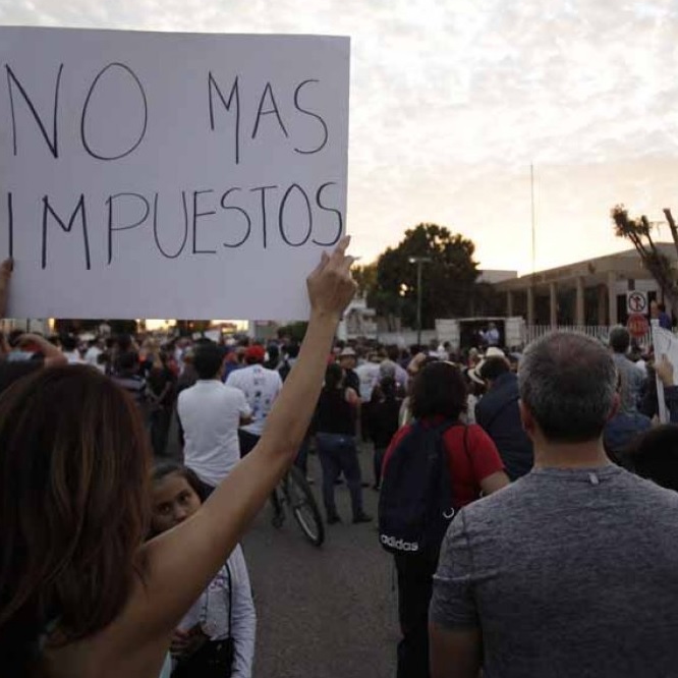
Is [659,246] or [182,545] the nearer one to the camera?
[182,545]

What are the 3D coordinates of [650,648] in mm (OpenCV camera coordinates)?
(647, 644, 1567)

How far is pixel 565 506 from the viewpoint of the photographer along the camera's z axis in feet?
5.26

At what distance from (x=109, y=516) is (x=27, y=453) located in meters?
0.17

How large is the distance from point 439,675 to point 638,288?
32.0m

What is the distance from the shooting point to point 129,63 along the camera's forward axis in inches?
81.0

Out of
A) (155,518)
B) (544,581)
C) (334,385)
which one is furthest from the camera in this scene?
(334,385)

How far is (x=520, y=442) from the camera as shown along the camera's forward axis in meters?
4.43

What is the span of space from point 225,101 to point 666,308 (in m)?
24.0

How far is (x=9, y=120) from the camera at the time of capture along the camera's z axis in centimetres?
201

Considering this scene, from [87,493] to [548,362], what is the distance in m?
1.04

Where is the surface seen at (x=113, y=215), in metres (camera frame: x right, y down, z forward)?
(-0.60, -0.33, 2.05)

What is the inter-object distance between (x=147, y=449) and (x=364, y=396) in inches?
448

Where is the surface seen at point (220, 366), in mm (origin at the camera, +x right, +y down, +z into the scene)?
(-923, 214, 6016)

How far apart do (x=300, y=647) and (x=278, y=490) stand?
352cm

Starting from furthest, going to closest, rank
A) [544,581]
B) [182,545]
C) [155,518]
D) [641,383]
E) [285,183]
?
[641,383] > [155,518] > [285,183] > [544,581] > [182,545]

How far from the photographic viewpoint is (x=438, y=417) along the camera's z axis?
3753mm

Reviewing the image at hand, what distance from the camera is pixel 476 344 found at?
29.4 meters

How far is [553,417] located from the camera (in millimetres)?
1692

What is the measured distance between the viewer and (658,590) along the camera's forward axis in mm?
1563

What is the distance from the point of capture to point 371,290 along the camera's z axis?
65949mm

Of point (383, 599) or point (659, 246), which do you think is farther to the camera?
point (659, 246)
